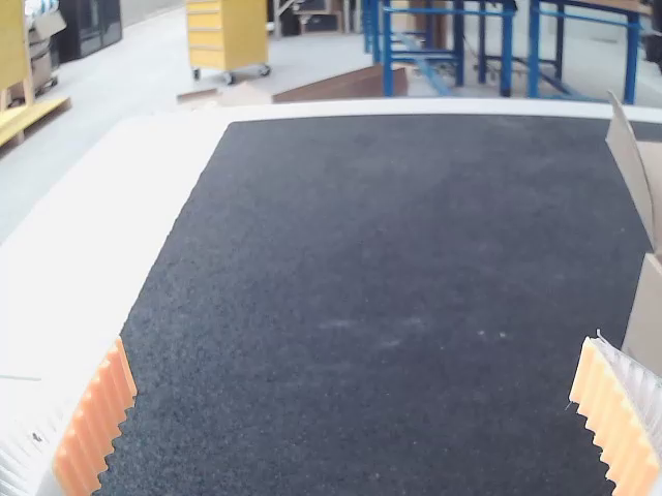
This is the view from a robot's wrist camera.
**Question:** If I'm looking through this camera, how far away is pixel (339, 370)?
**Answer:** 0.392 m.

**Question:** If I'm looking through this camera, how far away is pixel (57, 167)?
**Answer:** 3.161 m.

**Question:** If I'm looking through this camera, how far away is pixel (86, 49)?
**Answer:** 6.929 m.

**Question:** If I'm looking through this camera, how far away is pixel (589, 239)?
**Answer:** 0.546 m.

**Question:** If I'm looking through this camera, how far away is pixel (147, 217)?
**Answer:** 0.623 m.

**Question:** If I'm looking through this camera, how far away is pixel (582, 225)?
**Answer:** 0.572 m.

